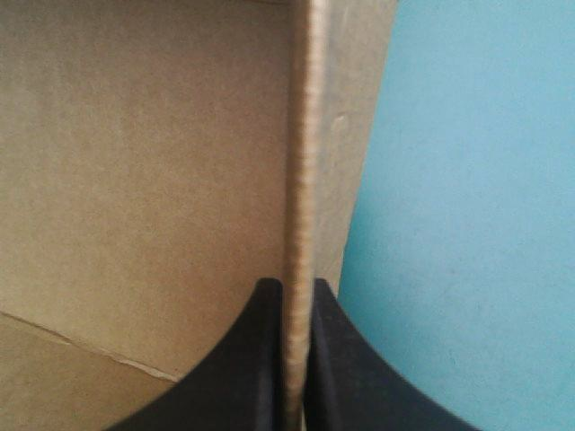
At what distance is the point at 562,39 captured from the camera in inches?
12.81

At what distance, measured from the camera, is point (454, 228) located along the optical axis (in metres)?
0.308

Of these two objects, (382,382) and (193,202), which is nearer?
(382,382)

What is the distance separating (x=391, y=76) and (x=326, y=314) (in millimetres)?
280

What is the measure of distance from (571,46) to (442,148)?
0.391 ft

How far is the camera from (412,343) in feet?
0.971

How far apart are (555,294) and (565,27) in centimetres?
19.3

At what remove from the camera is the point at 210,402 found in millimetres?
66

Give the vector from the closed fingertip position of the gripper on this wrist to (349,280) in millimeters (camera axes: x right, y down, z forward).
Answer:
(43, 28, 190)

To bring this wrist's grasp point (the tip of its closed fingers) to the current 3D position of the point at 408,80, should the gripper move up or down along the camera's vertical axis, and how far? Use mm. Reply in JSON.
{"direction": "up", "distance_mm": 119}

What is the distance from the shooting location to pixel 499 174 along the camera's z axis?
1.021 feet

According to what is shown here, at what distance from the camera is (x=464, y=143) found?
321mm

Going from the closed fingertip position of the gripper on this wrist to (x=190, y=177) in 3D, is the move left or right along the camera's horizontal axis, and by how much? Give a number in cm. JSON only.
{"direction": "left", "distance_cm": 3.7}

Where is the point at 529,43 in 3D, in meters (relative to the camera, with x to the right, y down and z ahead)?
(0.179, -0.111, 0.329)

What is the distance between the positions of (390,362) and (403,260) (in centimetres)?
6.8

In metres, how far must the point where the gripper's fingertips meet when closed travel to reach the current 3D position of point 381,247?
0.202

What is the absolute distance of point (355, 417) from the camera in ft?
0.203

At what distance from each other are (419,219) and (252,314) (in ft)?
0.785

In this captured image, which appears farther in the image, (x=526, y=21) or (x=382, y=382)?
(x=526, y=21)

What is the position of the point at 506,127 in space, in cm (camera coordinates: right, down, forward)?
(15.6, -4.8, 31.8)

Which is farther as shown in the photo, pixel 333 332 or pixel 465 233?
pixel 465 233

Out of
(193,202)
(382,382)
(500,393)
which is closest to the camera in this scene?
(382,382)

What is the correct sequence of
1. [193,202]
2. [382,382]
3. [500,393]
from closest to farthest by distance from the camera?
[382,382] → [193,202] → [500,393]

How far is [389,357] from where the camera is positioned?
29.6cm

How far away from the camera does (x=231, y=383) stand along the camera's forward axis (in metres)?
0.072

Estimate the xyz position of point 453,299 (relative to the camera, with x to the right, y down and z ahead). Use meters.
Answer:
(0.111, 0.070, 0.298)

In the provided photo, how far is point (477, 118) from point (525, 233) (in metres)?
0.086
